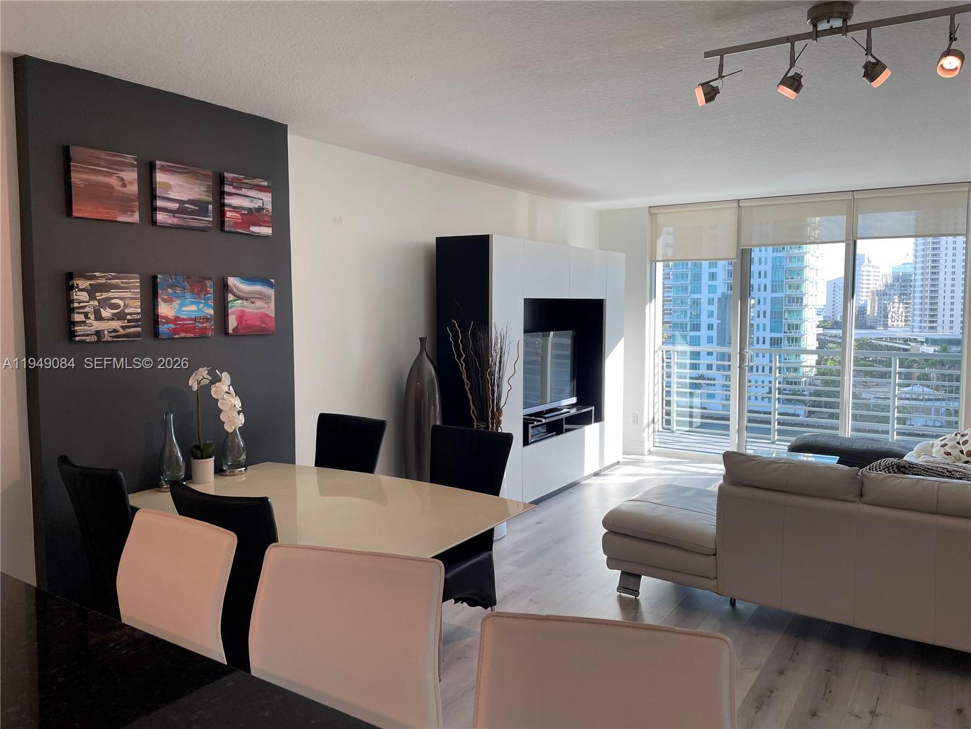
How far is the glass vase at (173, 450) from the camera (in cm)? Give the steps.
Endpoints: (166, 412), (168, 488)
True span ≈ 35.5 cm
Span in pixels = √((168 - 166)² + (488 - 412)²) = 76 px
Focal length ≈ 730 px
Depth = focal length · true span / span in pixels = 730 · 35.5 / 76 = 341.0 cm
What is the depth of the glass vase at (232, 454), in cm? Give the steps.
Endpoints: (236, 428), (236, 475)
True span ≈ 23.9 cm
Span in pixels = 475 - 428 = 47 px
Depth = focal length · true span / span in pixels = 730 · 23.9 / 47 = 371.2 cm
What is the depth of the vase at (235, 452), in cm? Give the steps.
Endpoints: (234, 429), (234, 475)
True span ≈ 23.4 cm
Span in pixels = 475 - 429 = 46 px
Depth = focal length · true span / span in pixels = 730 · 23.4 / 46 = 371.3 cm
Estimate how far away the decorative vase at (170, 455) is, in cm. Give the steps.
Endpoints: (168, 412), (168, 488)
True span ≈ 35.9 cm
Span in pixels = 488 - 412 = 76 px
Depth = focal length · true span / span in pixels = 730 · 35.9 / 76 = 344.8 cm
